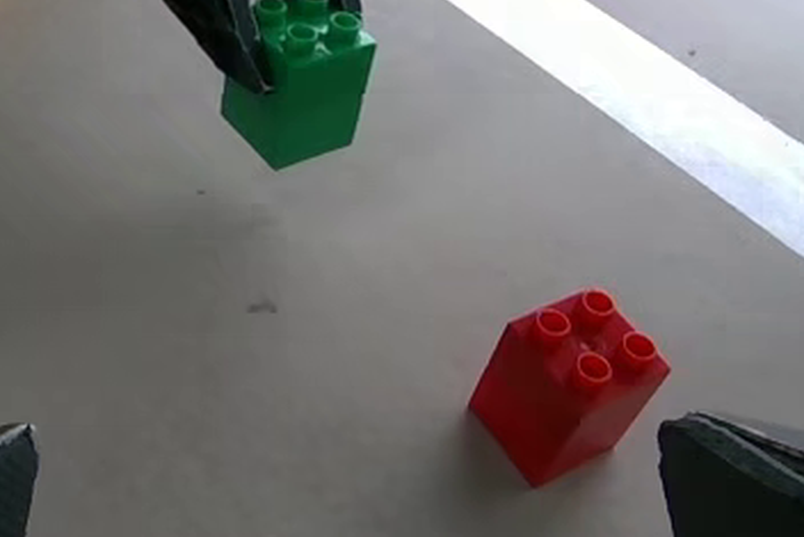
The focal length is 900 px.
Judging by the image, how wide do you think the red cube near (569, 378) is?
4.5 centimetres.

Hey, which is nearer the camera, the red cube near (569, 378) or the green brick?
The red cube.

